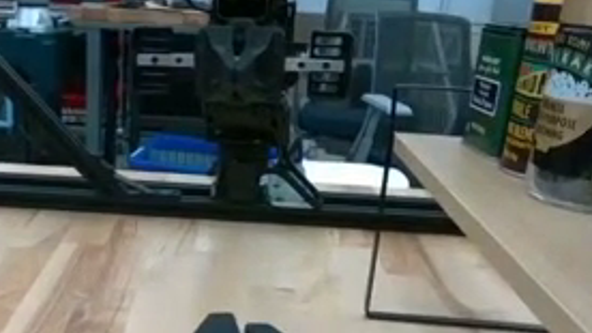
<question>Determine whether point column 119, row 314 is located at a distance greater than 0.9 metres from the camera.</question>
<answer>no</answer>
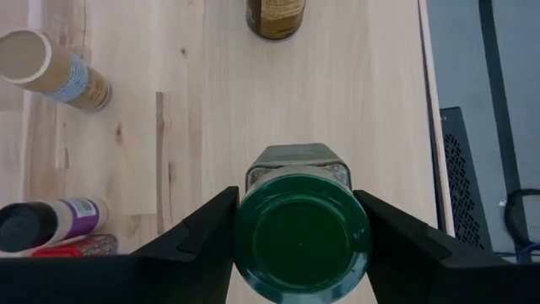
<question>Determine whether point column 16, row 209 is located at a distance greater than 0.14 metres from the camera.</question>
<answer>yes</answer>
